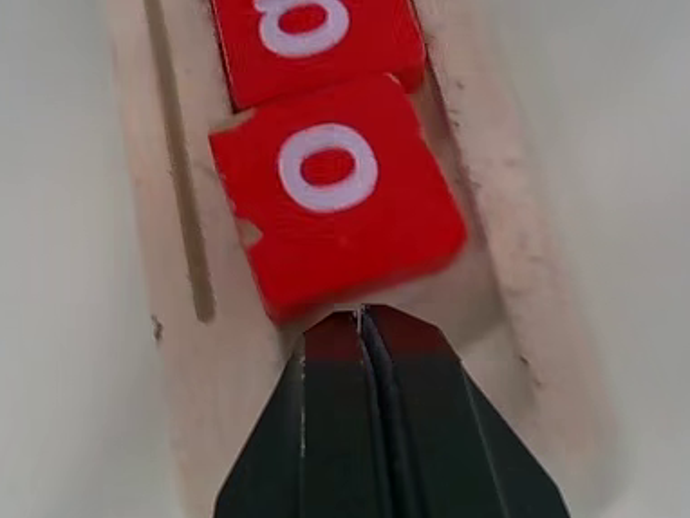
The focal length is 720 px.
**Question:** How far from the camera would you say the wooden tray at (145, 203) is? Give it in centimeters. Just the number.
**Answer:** 12

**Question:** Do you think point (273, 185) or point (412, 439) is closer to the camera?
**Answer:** point (412, 439)

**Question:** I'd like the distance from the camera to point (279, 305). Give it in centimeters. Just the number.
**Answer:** 10

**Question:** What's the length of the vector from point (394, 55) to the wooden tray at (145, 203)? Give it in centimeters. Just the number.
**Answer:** 5

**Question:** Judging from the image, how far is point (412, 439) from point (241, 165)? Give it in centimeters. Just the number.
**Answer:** 5

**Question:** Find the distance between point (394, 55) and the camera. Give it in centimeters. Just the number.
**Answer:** 11

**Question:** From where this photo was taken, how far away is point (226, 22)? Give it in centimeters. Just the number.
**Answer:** 11

